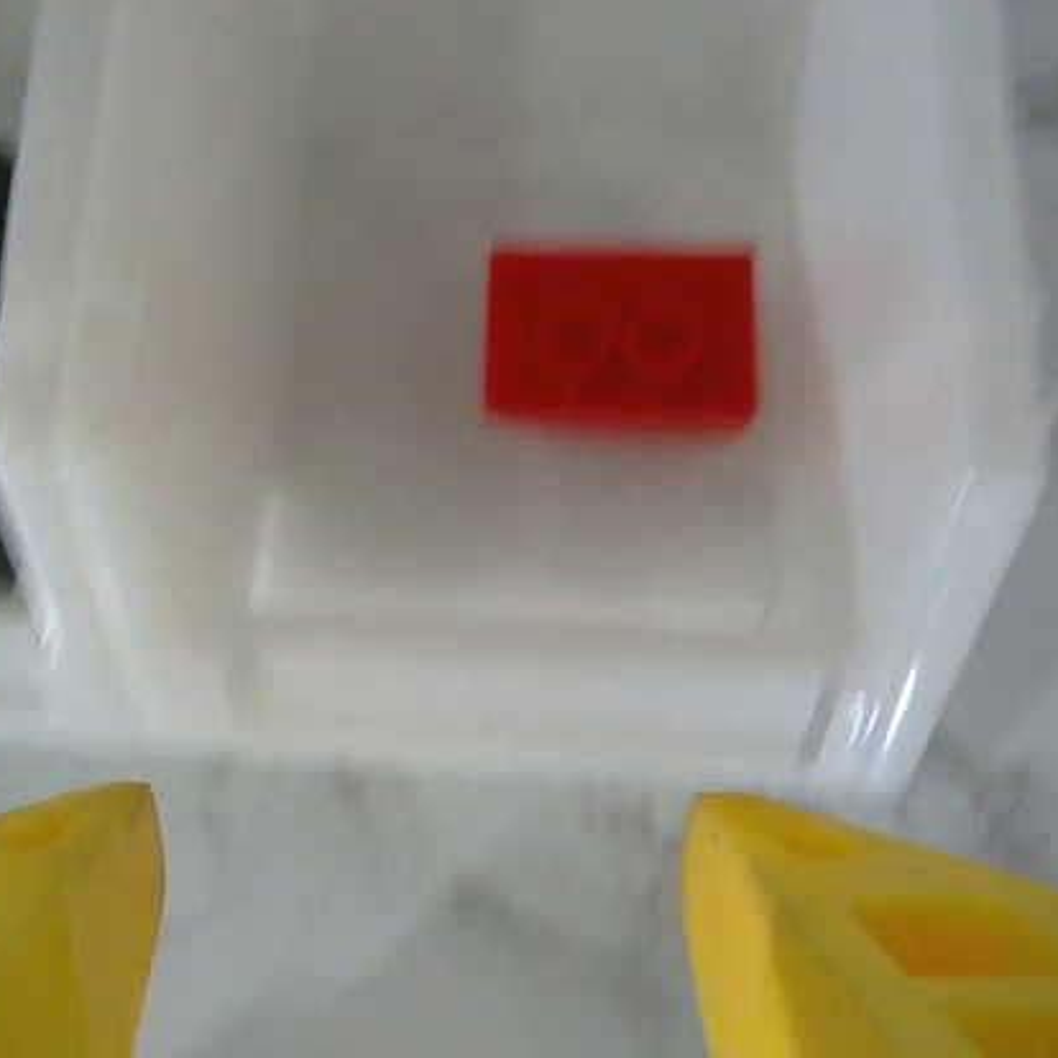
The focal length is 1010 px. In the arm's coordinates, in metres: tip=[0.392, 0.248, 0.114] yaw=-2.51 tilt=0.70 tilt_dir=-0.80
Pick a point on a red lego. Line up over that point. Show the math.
Red lego: pixel (606, 341)
Where the gripper would land: (485, 781)
Offset right in the image ≈ 0.024 m
Offset up in the image ≈ 0.077 m
Image right, in the arm's axes = (cos(yaw), sin(yaw)) = (cos(-2.51), sin(-2.51)) = (-0.807, -0.590)
Image up, in the arm's axes = (-sin(yaw), cos(yaw)) = (0.590, -0.807)
Move = offset right · image right + offset up · image up = 0.024 · (-0.807, -0.590) + 0.077 · (0.590, -0.807) = (0.026, -0.076) m
Goal = tip + move = (0.392, 0.248) + (0.026, -0.076) = (0.418, 0.172) m
Distance to move = √(0.026² + (-0.076)²) = 0.080 m
Lined up before moving (within 0.02 m)? 0.080 ≥ 0.02, so no
